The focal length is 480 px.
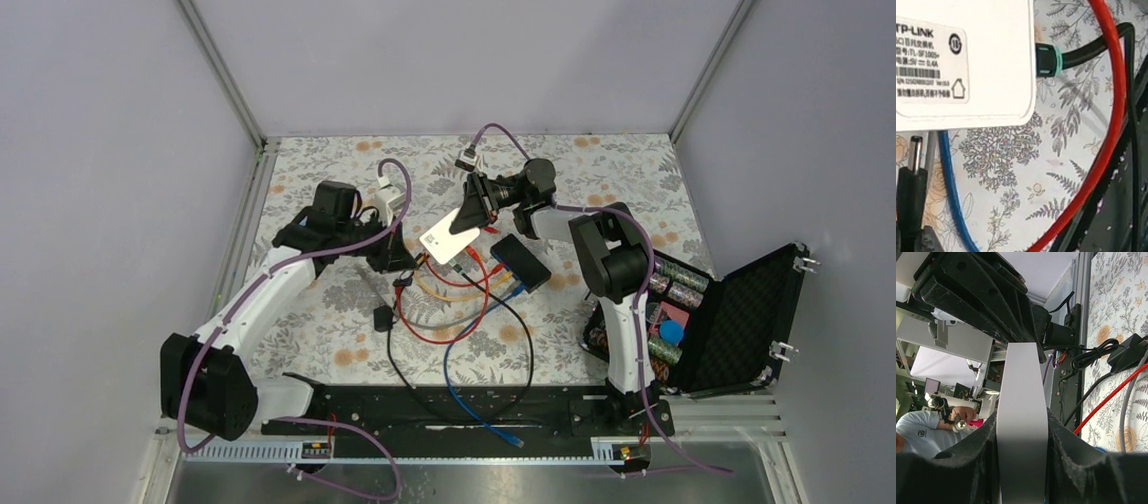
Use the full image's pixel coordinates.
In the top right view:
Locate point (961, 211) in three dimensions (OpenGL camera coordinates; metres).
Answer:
(-0.044, -0.063, -0.347)

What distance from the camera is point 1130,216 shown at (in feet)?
1.504

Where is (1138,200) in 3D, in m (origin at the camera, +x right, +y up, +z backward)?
(0.101, -0.068, -0.456)

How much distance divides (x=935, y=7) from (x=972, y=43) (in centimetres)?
1.6

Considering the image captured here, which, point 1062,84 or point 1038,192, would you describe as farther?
point 1062,84

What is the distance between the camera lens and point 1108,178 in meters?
0.450

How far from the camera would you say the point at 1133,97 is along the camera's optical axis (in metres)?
0.481

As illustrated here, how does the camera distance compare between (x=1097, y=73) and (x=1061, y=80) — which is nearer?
(x=1061, y=80)

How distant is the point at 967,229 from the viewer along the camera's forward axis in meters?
0.353

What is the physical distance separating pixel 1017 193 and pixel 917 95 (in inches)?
11.26

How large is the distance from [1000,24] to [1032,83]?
0.020 m

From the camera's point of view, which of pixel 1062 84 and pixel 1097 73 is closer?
pixel 1062 84

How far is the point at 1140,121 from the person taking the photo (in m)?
0.481

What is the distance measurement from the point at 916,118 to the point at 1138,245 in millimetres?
371

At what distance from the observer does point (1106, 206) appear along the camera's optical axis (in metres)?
0.442

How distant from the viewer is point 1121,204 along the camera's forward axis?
45.4 cm

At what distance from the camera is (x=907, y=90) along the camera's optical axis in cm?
10.4

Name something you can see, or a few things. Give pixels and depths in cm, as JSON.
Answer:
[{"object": "black barrel plug", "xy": [911, 187], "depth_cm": 12.7}, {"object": "white TP-Link box", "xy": [922, 5], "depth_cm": 11.1}]
